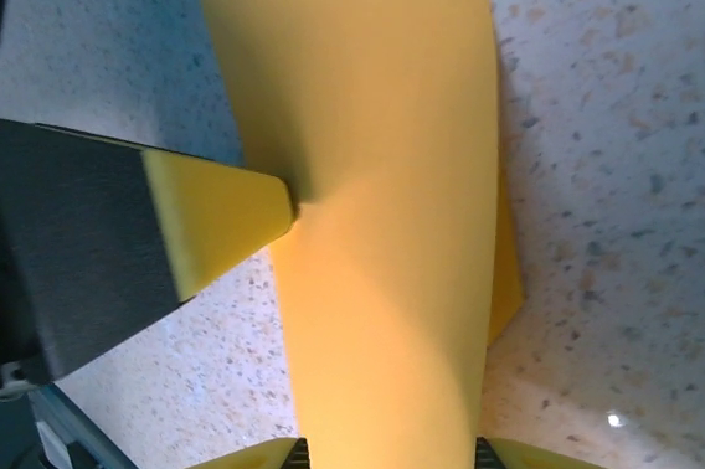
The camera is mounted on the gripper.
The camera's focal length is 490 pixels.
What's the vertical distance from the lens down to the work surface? ~9.3 cm
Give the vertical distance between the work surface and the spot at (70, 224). ~6.3 cm
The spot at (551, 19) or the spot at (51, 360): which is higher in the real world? the spot at (51, 360)
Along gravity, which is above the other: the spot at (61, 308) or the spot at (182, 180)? the spot at (61, 308)
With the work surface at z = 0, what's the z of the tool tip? ~3.6 cm
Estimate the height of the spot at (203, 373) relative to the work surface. ~0.0 cm
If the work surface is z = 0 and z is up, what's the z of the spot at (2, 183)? ~7.2 cm
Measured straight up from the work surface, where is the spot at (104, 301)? ~6.1 cm
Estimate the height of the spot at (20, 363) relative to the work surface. ~7.7 cm
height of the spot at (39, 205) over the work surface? ~6.7 cm
